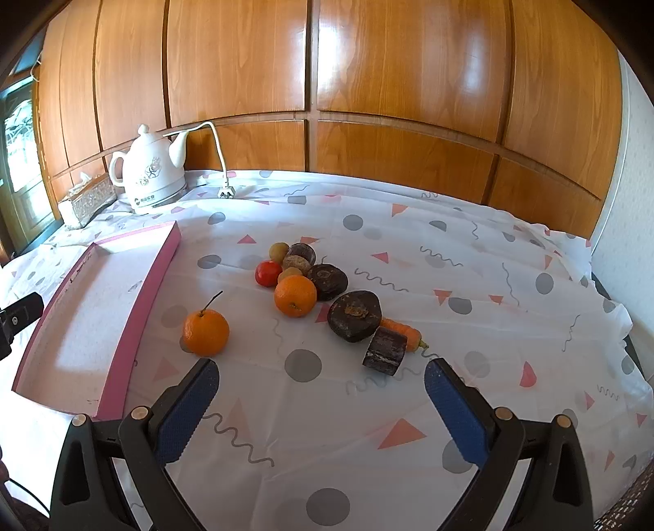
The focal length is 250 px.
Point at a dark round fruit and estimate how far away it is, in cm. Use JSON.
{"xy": [301, 249], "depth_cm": 27.3}
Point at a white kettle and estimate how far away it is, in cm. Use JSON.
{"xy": [153, 164], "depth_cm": 38.7}
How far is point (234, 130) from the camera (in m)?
0.455
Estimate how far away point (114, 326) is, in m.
0.203
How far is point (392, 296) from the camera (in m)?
0.265
